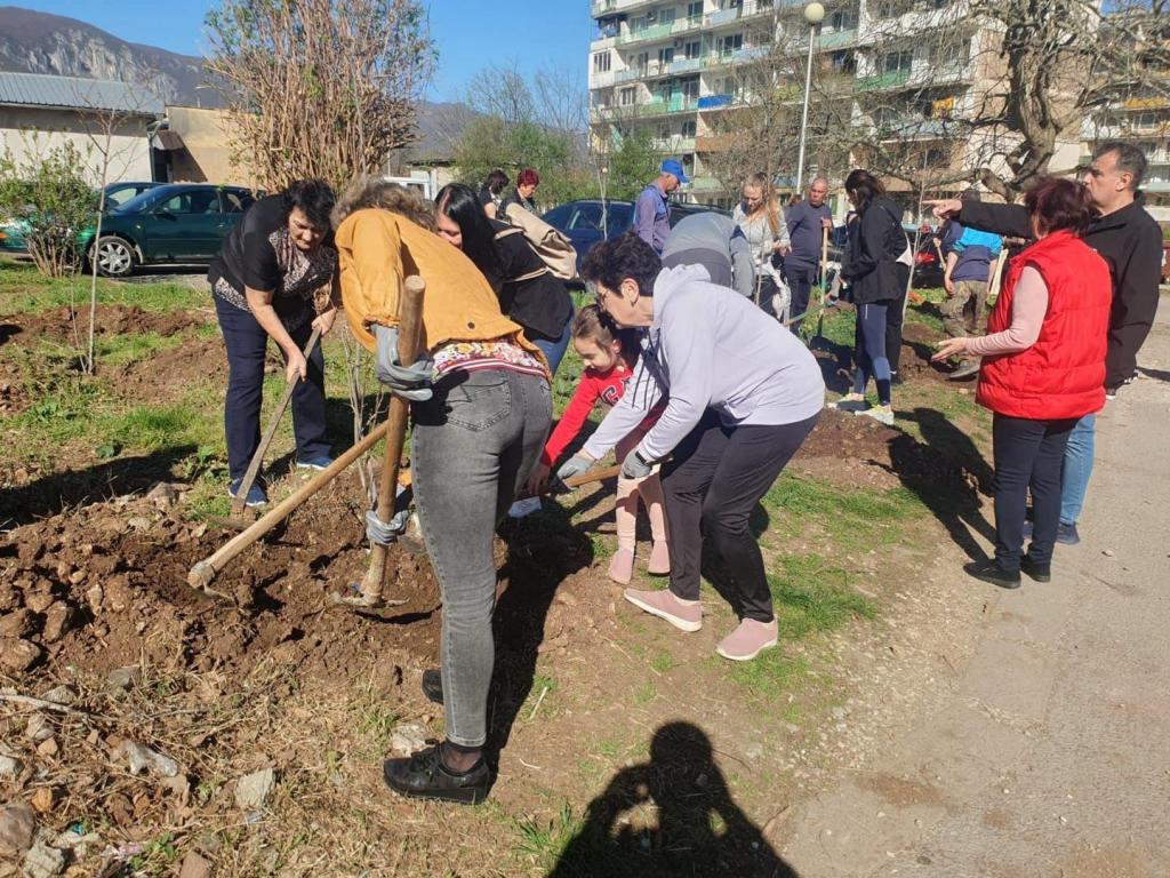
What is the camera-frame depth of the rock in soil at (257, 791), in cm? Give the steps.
Edge pixels: (256, 770), (256, 810)
Actual size across the line of sight ≈ 11.5 cm
Size in pixels = 810 − 770 = 40 px
Focal length ≈ 800 px
Distance = focal length × actual size ÷ size in pixels = 800 × 11.5 ÷ 40 = 230.0 cm
